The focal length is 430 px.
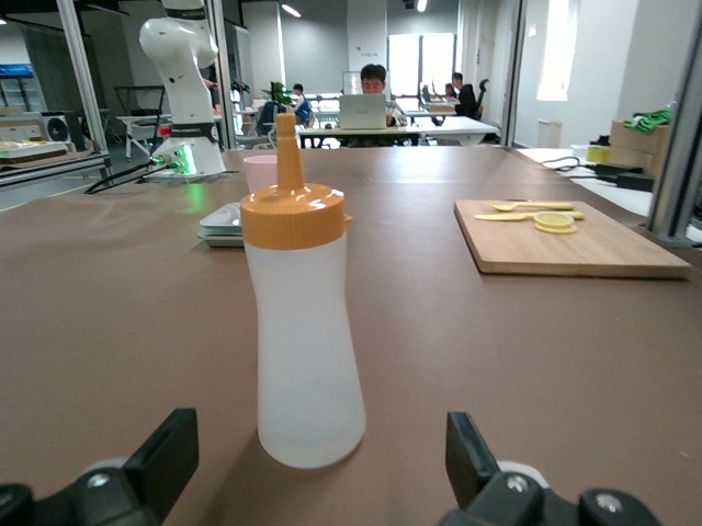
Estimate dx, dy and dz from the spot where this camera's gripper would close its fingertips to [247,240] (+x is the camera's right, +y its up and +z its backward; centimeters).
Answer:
(-4.3, 7.2, -5.3)

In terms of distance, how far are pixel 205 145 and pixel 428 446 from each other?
1109 mm

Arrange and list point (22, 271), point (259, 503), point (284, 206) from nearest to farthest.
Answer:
point (284, 206) → point (259, 503) → point (22, 271)

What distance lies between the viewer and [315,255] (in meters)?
0.21

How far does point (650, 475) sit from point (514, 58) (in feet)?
5.45

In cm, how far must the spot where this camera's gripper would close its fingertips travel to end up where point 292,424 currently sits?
9.1

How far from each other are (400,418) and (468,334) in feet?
0.43

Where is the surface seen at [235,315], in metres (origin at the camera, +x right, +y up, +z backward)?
(-0.121, -0.051, -0.432)

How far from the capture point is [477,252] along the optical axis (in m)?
0.55

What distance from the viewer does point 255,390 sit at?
1.046 ft

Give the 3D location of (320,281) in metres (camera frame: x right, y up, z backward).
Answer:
(-0.017, -0.008, -0.219)

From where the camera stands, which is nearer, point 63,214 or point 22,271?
point 22,271

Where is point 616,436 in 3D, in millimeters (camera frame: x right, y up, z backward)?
(168, -109, -267)

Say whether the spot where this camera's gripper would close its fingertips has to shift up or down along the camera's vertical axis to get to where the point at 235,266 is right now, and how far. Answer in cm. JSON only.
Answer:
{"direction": "up", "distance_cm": 5.7}

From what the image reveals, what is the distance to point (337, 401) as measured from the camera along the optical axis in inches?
9.82

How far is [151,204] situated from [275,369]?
0.79m

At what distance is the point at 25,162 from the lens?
1683 millimetres

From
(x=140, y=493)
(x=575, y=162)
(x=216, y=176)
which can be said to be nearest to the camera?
(x=140, y=493)

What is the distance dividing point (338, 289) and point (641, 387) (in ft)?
0.81

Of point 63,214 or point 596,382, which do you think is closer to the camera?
point 596,382

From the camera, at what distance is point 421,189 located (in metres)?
1.00

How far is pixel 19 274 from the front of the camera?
21.54 inches

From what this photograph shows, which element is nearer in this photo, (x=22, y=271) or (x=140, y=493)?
(x=140, y=493)

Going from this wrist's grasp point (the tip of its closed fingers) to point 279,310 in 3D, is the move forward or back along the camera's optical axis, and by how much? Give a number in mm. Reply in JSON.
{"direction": "forward", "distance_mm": 59}

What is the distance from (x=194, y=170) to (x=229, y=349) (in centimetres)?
92.1

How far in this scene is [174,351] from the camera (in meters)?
0.37

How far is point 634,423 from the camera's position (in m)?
0.28
